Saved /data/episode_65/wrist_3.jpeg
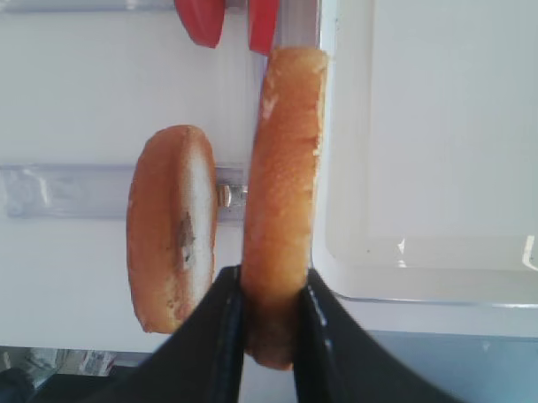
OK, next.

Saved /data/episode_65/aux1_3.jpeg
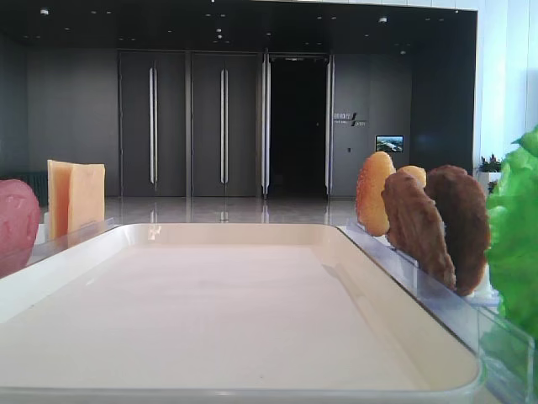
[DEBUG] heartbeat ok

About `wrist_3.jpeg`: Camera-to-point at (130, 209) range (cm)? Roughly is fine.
16 centimeters
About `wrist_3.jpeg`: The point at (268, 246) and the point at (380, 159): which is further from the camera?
the point at (380, 159)
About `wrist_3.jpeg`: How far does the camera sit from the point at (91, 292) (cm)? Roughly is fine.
28 centimeters
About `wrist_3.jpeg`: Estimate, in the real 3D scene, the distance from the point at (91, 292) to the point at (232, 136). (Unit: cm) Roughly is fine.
14 centimeters
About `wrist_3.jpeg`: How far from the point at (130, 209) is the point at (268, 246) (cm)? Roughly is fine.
8 centimeters
